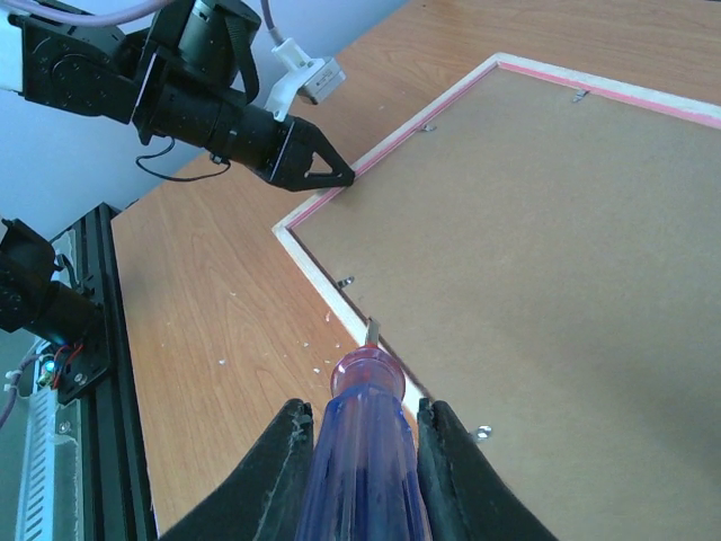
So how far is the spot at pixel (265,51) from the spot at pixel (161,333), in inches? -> 20.2 inches
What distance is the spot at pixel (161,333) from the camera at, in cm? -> 48.3 centimetres
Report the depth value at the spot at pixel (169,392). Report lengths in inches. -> 16.7 inches
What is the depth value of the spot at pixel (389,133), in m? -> 0.529 metres
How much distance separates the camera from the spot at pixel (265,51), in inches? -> 29.2 inches
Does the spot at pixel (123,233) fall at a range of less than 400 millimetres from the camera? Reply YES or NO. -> NO
